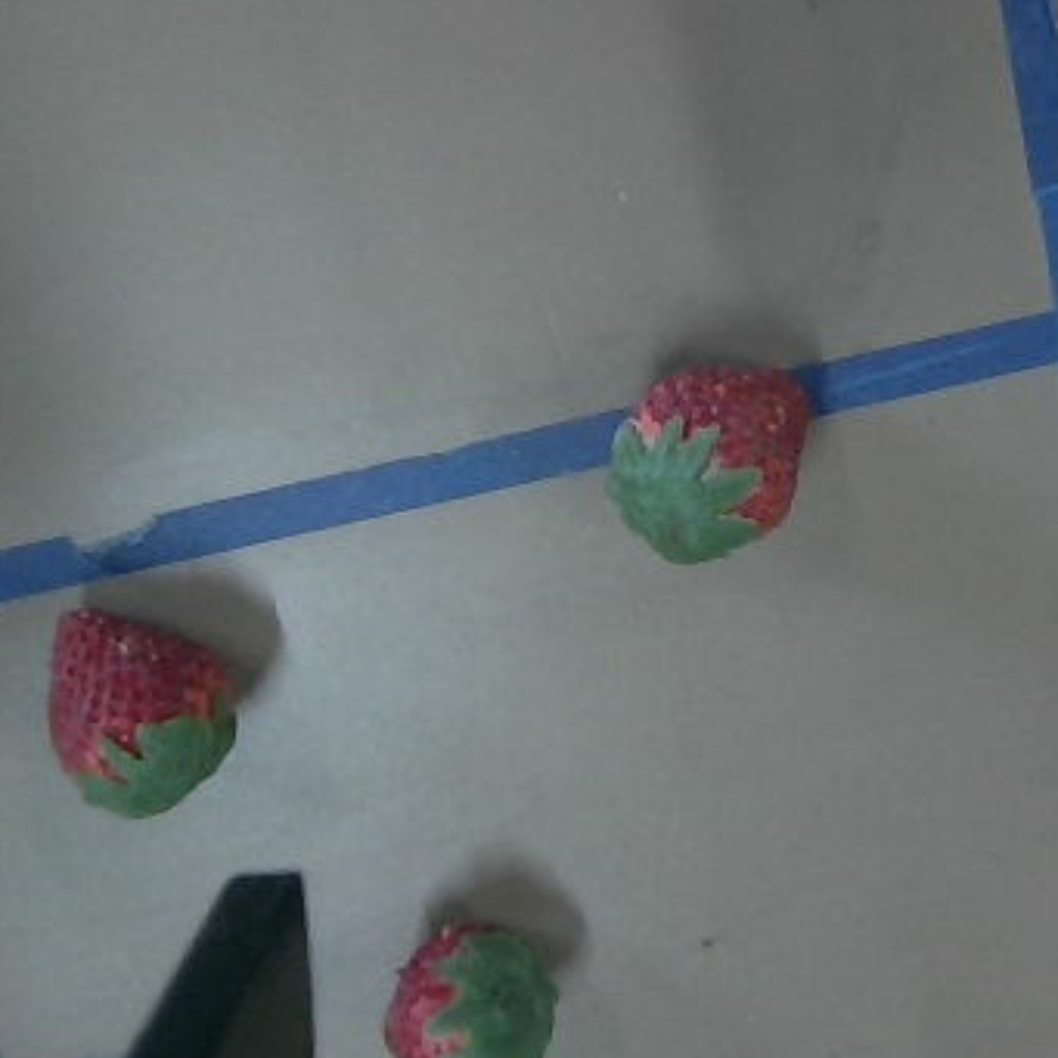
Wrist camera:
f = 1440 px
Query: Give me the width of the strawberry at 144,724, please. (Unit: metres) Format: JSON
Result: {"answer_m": 0.032}
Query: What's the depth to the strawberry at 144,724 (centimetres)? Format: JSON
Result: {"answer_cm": 24.3}
